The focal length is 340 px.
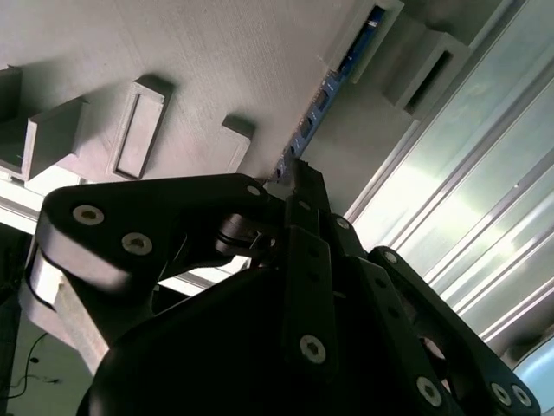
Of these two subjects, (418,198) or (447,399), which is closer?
(447,399)

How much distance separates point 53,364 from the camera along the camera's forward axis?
1517mm

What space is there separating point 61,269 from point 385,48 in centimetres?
16.2

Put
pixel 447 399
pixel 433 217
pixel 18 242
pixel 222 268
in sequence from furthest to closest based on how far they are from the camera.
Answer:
pixel 18 242 → pixel 222 268 → pixel 433 217 → pixel 447 399

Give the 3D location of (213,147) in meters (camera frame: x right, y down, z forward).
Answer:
(-0.033, -0.031, 0.183)

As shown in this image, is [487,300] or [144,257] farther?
[487,300]

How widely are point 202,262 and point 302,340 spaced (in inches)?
2.05

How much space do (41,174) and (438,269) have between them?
271mm

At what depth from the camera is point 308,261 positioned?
9.2cm

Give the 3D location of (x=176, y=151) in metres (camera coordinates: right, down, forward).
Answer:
(-0.057, -0.031, 0.195)

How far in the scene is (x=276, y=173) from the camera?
188mm

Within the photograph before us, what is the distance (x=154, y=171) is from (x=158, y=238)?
0.434 ft

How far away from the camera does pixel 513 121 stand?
187mm

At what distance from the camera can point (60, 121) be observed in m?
0.167

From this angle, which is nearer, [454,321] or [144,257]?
[144,257]

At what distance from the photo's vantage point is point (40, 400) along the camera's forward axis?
1.645 metres

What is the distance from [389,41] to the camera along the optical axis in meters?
0.163

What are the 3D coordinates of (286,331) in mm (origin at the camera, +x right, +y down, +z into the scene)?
(2, 25, 68)

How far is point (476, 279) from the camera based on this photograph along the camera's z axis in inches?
9.62

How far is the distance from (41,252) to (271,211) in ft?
0.233

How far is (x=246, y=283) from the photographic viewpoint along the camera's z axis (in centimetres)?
8.4

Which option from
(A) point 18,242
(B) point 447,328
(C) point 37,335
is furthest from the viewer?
(C) point 37,335

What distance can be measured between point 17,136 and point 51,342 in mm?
1645
